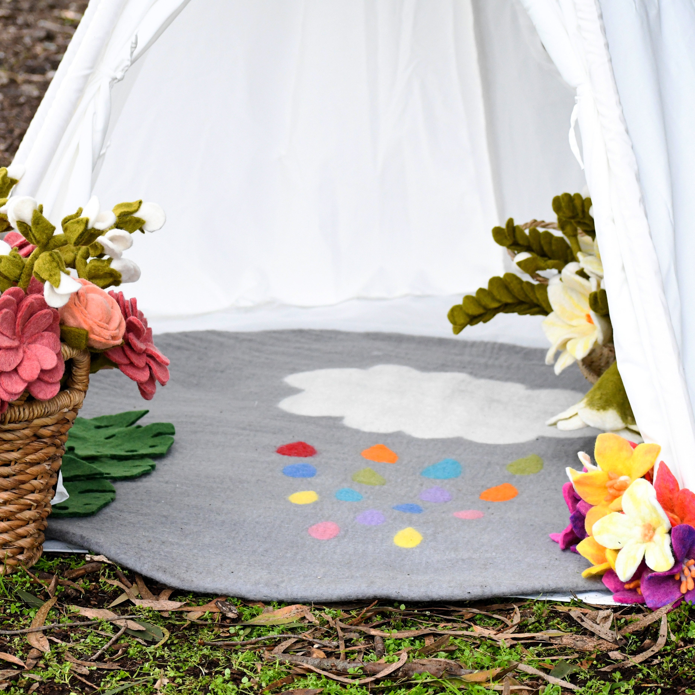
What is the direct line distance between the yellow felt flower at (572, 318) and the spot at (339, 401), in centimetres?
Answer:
51.1 cm.
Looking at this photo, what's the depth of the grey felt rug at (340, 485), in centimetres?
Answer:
199.8 cm.
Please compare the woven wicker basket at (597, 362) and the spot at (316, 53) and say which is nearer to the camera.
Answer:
The woven wicker basket at (597, 362).
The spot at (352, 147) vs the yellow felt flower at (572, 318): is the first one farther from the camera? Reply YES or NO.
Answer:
YES.
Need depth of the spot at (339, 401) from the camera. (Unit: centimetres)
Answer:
239.2 cm.
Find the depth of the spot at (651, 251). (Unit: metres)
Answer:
1.680 m.
